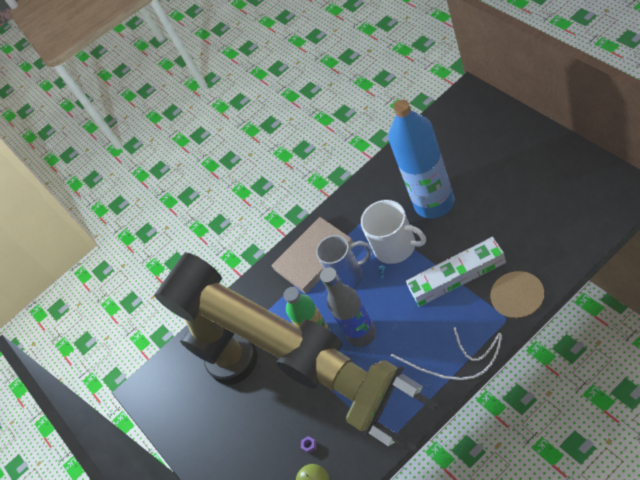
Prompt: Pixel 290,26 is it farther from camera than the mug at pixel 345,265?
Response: yes

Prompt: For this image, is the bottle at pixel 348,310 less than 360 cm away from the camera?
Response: yes

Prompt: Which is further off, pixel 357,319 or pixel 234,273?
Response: pixel 234,273

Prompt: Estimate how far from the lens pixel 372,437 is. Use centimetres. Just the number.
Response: 168

